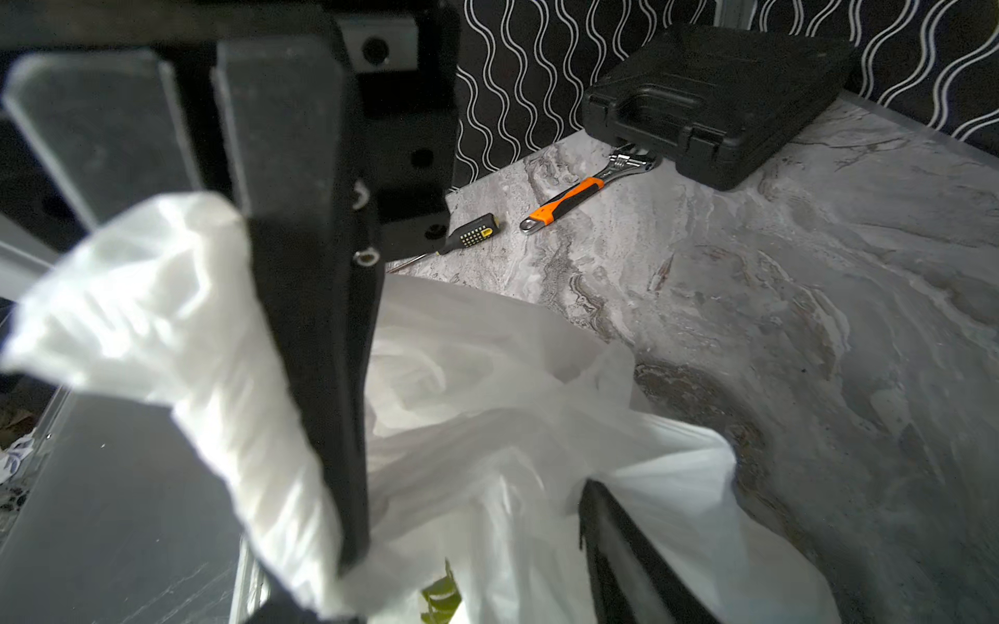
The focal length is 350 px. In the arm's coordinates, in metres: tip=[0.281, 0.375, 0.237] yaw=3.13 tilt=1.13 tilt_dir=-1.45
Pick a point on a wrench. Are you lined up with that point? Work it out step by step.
Wrench: pixel (572, 200)
Spot straight below the gripper: (568, 561)
Error right in the picture ≈ 0.055 m
Error up in the picture ≈ 0.362 m
Picture right, in the arm's axes = (cos(yaw), sin(yaw)) = (cos(3.13), sin(3.13)) = (-1.000, 0.012)
Picture up, in the arm's axes = (-sin(yaw), cos(yaw)) = (-0.012, -1.000)
Move = error right × picture right + error up × picture up = 0.055 × (-1.000, 0.012) + 0.362 × (-0.012, -1.000) = (-0.059, -0.361) m
New position = tip + move = (0.281, 0.375) + (-0.059, -0.361) = (0.222, 0.014) m
Length of the move = √((-0.059)² + (-0.361)²) = 0.366 m
Lined up (within 0.02 m)? 0.366 ≥ 0.02, so no
